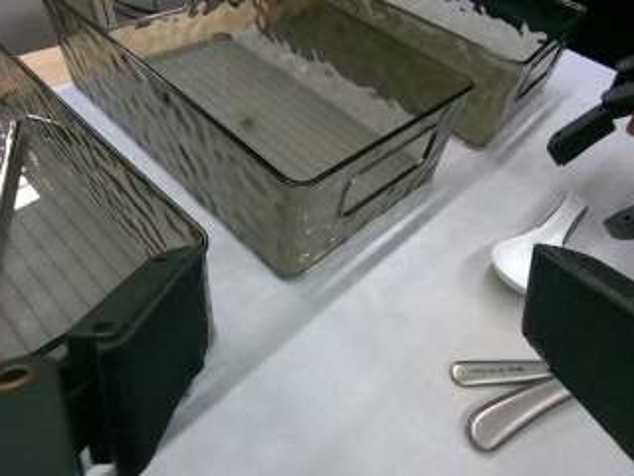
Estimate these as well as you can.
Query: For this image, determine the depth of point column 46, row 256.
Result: It's roughly 9.3 inches from the lens.
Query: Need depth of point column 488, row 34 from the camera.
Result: Roughly 16.9 inches.
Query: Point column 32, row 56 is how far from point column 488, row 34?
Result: Best guess: 16.6 inches.
